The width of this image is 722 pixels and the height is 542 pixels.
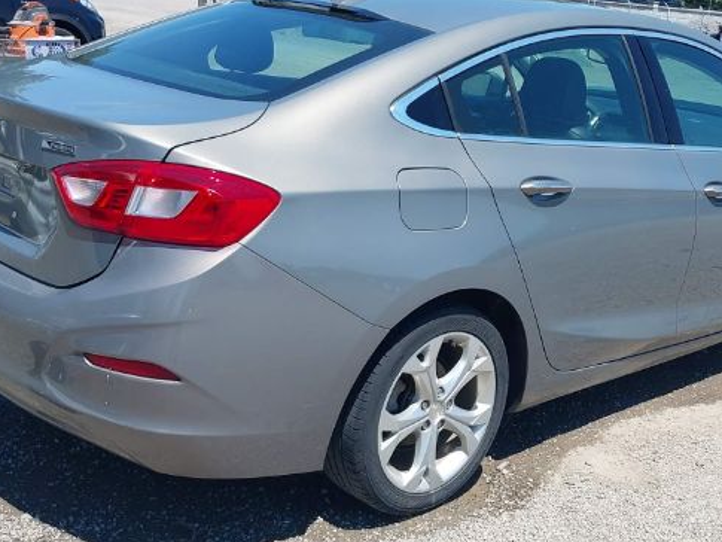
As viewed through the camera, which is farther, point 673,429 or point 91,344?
point 673,429

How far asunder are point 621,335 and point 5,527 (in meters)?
2.27

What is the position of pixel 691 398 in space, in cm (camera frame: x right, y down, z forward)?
(153, 59, 464)

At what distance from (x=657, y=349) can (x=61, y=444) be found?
235 centimetres

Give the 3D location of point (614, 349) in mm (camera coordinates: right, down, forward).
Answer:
(978, 302, 3898)

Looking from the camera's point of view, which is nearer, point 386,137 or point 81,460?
point 386,137

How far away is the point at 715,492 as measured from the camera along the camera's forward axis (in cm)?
374

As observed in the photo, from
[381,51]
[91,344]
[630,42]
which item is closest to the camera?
[91,344]

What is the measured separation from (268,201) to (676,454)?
216 centimetres

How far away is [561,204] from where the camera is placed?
3493 mm

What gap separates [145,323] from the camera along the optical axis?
8.96 ft

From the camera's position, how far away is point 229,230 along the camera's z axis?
2.74 meters

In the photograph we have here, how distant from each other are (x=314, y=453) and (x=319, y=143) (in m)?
0.92

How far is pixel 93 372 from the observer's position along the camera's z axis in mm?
2824

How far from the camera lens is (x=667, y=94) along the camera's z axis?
409 cm

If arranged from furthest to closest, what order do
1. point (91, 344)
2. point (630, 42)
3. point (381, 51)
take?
point (630, 42) → point (381, 51) → point (91, 344)

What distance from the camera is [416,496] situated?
3346mm

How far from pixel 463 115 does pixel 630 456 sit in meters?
1.59

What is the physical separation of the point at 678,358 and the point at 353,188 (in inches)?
95.6

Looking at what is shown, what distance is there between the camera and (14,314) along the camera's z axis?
2964 mm

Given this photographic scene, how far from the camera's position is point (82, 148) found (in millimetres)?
2849

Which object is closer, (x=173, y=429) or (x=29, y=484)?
(x=173, y=429)

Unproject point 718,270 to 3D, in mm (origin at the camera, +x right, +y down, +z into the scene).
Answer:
(1523, -4, 4274)
